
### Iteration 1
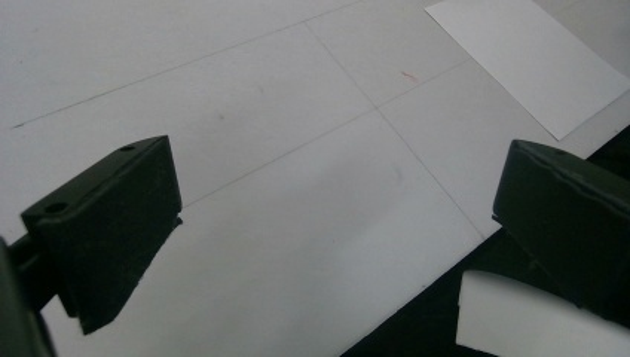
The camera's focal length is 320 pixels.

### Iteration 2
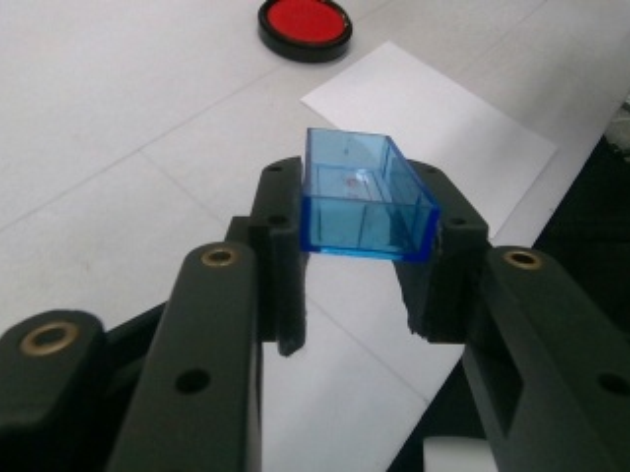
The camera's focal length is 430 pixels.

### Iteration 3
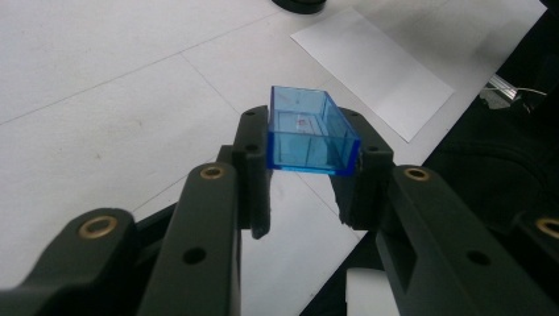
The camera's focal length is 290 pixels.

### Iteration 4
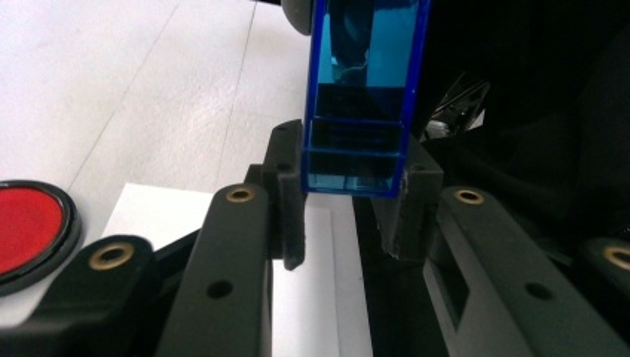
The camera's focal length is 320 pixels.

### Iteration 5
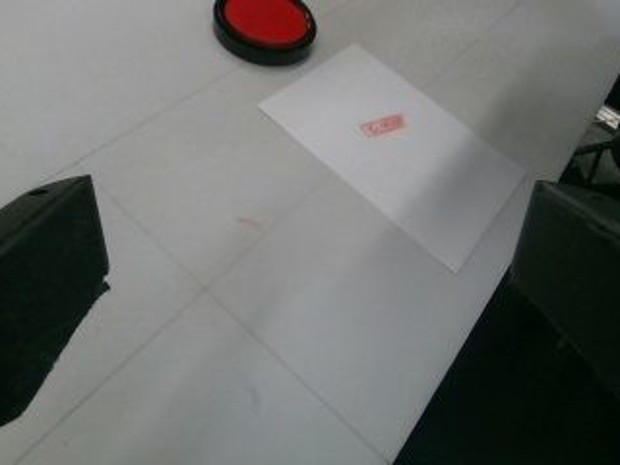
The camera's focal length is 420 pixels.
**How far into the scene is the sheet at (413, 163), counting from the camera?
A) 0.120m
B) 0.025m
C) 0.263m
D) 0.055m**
C

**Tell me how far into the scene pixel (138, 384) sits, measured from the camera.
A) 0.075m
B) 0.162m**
B

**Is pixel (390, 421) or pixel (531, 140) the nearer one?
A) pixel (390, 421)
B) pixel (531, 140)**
A

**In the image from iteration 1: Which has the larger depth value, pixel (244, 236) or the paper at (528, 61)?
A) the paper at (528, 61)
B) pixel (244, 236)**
A

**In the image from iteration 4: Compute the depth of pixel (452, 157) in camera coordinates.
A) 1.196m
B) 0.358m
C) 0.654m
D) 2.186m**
B

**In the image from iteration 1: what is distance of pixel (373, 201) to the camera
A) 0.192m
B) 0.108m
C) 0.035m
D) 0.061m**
A

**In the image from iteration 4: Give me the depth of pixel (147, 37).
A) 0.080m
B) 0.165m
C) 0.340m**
C

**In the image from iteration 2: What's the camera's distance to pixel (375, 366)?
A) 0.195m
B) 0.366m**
A

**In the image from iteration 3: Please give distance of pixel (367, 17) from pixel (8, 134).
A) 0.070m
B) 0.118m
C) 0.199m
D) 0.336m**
D

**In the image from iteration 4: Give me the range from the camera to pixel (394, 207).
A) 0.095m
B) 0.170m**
A

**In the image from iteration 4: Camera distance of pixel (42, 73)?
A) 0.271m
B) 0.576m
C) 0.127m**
A

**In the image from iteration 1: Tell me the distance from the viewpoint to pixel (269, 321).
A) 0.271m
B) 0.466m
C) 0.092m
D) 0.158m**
D

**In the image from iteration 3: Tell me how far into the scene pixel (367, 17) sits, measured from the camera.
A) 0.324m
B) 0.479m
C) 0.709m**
A

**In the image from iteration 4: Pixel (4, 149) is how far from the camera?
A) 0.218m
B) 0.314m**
A

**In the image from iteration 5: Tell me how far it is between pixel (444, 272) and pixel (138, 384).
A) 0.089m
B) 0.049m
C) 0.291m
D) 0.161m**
D

